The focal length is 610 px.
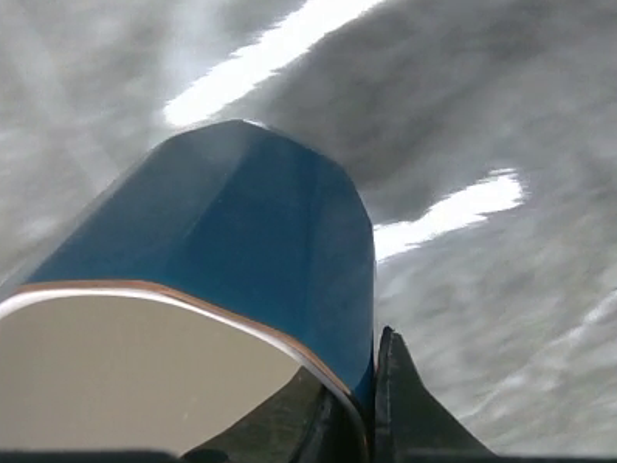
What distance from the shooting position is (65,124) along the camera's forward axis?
0.865ft

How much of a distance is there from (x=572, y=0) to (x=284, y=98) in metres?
0.100

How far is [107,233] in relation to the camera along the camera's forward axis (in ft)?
0.395

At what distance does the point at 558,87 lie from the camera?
0.185 meters

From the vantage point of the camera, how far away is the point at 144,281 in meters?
0.105

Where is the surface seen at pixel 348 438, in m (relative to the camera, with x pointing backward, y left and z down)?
(-0.099, -0.007, 0.034)

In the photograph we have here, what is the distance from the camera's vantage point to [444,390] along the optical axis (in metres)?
0.265

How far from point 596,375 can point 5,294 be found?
8.40 inches

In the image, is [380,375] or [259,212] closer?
[380,375]

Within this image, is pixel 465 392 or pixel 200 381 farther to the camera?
pixel 465 392

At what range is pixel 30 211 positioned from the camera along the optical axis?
298mm

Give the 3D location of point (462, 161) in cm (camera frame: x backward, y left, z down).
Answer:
(-20.9, -5.4, -2.4)

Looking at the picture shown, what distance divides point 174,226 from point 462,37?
0.380 feet

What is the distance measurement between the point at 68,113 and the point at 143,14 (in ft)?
0.194

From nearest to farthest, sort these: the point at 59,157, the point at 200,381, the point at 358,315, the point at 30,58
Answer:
the point at 358,315, the point at 200,381, the point at 30,58, the point at 59,157

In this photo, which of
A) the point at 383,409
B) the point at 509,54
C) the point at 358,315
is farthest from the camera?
the point at 509,54

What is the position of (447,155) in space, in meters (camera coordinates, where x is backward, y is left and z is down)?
(-0.209, -0.048, -0.026)

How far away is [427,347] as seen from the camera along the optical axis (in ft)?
0.838

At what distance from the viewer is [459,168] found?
0.688 feet

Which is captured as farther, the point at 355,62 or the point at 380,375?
the point at 355,62

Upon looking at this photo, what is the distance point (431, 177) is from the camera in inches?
8.49

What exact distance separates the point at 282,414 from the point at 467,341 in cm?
17.2
